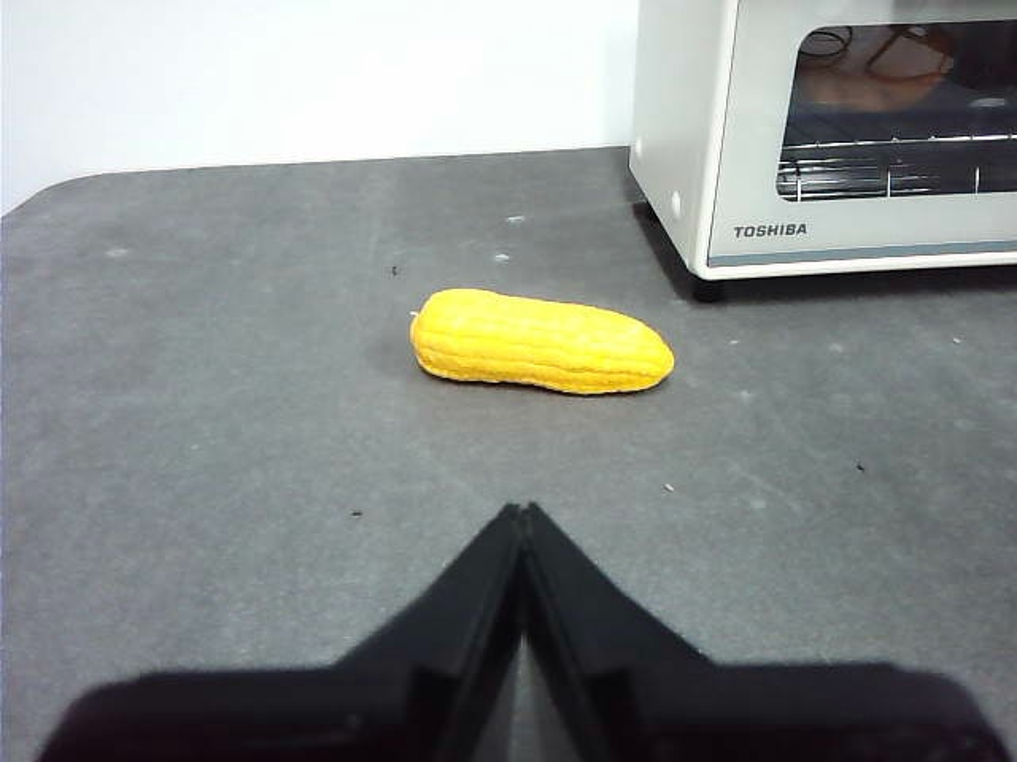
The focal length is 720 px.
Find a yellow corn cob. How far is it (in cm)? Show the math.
Location: (541, 340)
Edges: (408, 328), (674, 358)
Size in pixels = √((674 − 408)² + (358 − 328)²) = 268 px
Real size ≈ 13.6 cm
Depth = focal length × real size ÷ size in pixels = 720 × 13.6 ÷ 268 = 36.5 cm
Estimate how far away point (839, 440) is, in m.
0.331
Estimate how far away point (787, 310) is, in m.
0.434
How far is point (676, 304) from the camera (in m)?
0.447
